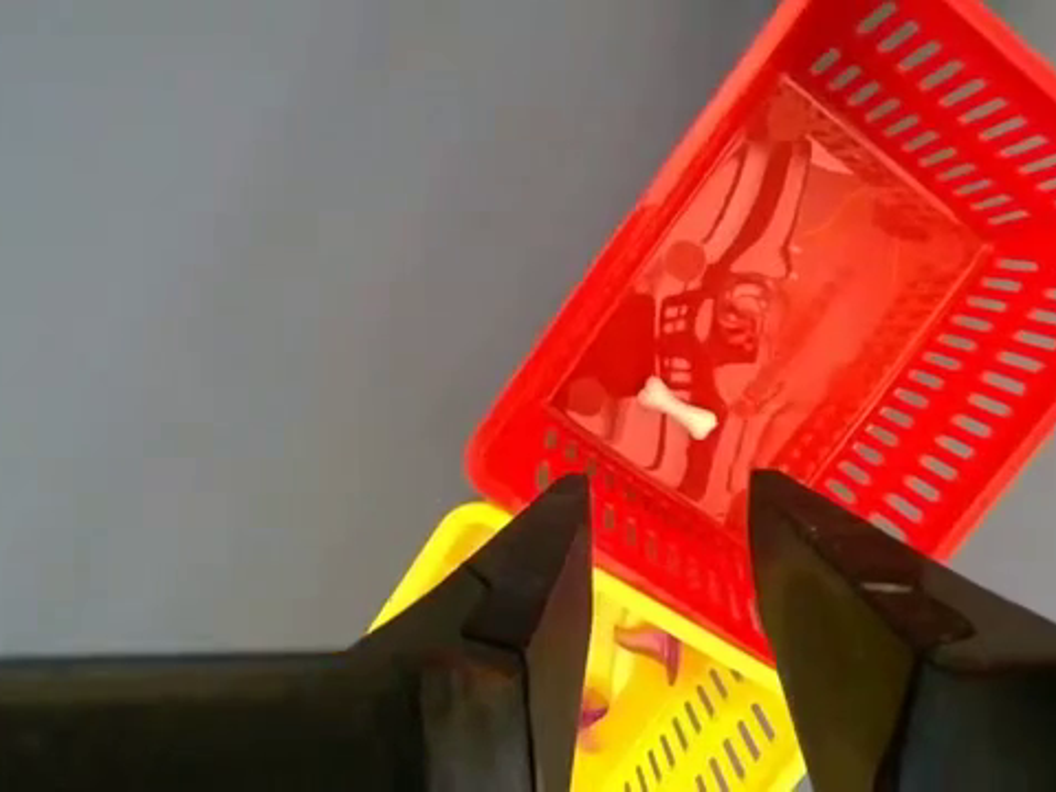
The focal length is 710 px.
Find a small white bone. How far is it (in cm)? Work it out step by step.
Pixel: (676, 408)
Edge pixels: (645, 387), (711, 430)
Apparent size = √((711 − 645)² + (430 − 387)²) = 79 px
Actual size ≈ 2.4 cm
Distance = focal length × actual size / apparent size = 710 × 2.4 / 79 = 21.6 cm
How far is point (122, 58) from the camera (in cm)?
19.5
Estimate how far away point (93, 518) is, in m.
0.216
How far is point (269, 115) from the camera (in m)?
0.201
